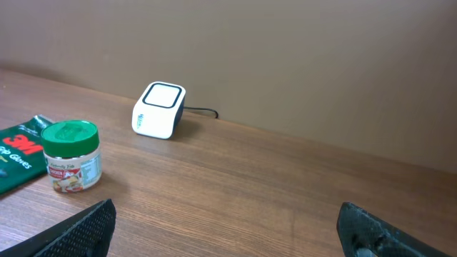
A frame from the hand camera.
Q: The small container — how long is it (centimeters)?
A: 9.8 cm.
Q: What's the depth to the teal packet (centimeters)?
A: 33.3 cm.
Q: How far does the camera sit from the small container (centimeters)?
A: 29.2 cm.
